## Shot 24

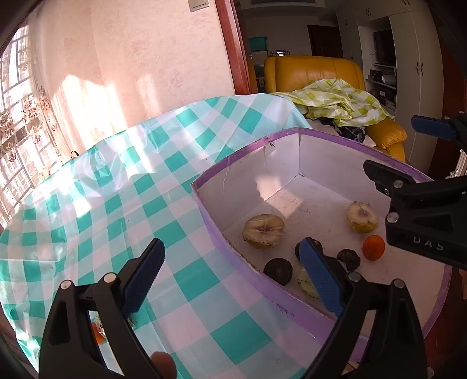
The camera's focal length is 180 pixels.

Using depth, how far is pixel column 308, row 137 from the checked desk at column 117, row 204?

0.508 m.

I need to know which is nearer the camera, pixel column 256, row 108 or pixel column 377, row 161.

Pixel column 377, row 161.

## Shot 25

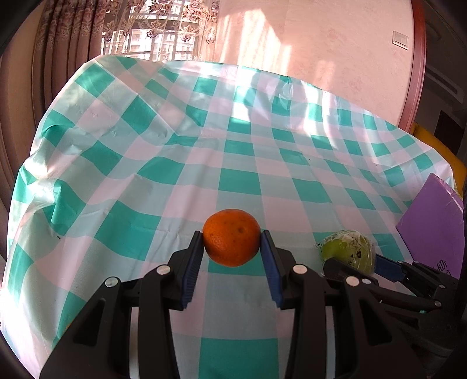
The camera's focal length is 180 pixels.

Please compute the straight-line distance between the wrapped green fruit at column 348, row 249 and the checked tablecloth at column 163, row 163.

0.258 m.

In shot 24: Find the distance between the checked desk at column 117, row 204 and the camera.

0.435 m.

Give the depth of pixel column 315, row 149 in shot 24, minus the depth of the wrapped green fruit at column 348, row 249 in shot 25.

0.195 m.

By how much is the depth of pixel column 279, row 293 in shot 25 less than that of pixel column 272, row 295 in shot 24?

0.072 m.

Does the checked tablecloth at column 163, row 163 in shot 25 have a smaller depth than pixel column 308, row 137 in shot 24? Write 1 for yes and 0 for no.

1

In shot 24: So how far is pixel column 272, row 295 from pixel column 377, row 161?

0.262 m.

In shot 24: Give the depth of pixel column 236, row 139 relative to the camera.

0.435 m.

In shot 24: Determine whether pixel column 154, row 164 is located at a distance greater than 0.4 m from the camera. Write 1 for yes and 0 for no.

1

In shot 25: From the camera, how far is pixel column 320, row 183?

0.287 m.

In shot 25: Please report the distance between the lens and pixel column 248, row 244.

0.110 m.

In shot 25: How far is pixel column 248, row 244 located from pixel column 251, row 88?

0.473 m.

